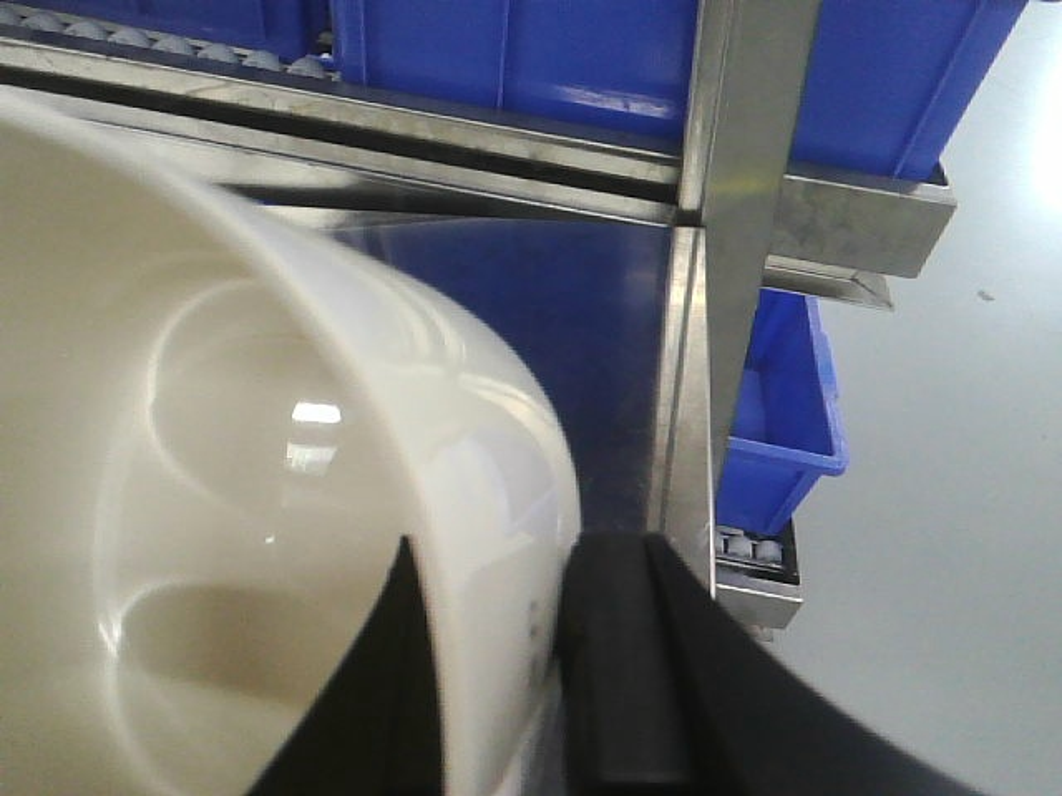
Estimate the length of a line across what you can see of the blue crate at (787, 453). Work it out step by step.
Physical size ≈ 30.0 cm
Opposite edges: (770, 534), (817, 313)
Apparent size = √((817 − 770)² + (534 − 313)²) = 226 px
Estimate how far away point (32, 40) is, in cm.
55.8
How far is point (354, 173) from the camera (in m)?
0.555
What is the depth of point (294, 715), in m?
0.161
